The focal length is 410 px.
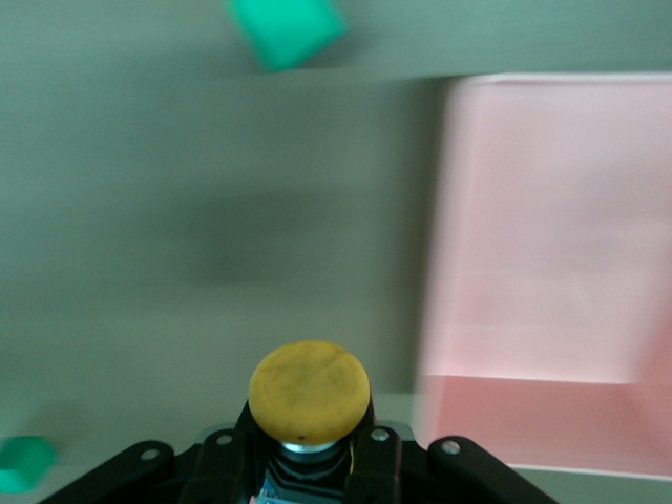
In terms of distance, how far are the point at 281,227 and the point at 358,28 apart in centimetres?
17.4

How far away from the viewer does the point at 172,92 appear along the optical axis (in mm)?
324

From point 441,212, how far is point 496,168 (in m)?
0.06

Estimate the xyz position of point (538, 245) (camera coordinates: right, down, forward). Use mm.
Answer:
(177, -8, 359)

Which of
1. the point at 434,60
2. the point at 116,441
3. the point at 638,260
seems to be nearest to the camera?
the point at 434,60

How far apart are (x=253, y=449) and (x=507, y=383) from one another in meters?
0.38

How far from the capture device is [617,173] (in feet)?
1.06

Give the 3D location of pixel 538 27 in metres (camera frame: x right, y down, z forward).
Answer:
(0.138, -0.156, 0.278)

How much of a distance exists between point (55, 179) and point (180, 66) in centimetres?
16.7

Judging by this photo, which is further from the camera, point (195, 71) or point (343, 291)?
point (343, 291)

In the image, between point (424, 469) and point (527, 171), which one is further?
point (527, 171)

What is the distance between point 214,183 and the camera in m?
0.36

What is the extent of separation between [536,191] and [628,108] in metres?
0.08

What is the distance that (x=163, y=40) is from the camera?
0.31m

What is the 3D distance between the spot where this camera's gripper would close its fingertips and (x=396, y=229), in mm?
224

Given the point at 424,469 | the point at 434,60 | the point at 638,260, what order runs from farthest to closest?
the point at 638,260 > the point at 434,60 > the point at 424,469

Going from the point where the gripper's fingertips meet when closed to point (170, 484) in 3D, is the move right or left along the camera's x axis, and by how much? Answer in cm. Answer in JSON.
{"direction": "left", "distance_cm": 3.3}

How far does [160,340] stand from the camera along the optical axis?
0.46 meters

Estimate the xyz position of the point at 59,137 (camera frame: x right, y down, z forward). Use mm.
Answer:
(-243, -102, 350)

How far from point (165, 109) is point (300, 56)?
0.451 ft

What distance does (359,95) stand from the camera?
0.31m

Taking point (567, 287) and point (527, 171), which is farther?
point (567, 287)

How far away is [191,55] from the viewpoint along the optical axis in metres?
0.31

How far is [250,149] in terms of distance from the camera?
1.117ft

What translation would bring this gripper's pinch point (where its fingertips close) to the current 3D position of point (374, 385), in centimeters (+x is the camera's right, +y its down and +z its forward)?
(5.1, 8.9, 29.4)

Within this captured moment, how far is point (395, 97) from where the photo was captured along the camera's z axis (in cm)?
31.0

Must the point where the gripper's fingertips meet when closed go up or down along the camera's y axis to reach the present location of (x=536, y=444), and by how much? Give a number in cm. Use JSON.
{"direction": "down", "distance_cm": 11.7}
